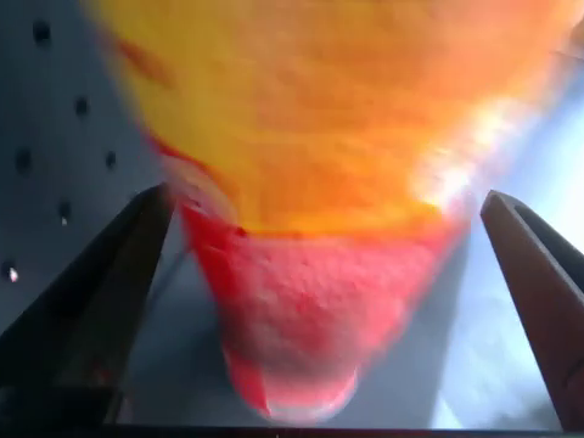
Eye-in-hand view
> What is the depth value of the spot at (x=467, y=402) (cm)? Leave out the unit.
18.8
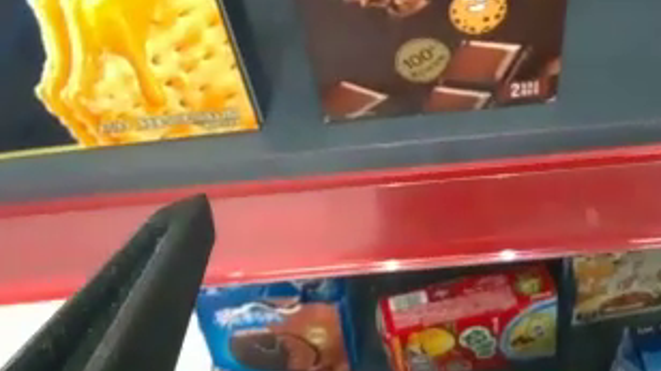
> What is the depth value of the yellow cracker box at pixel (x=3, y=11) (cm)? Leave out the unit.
25.3
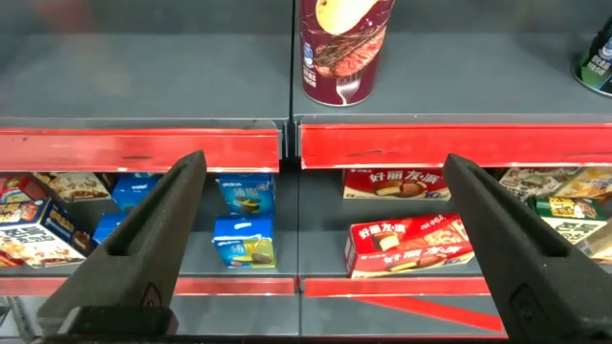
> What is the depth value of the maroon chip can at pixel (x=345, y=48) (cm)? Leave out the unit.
22.5
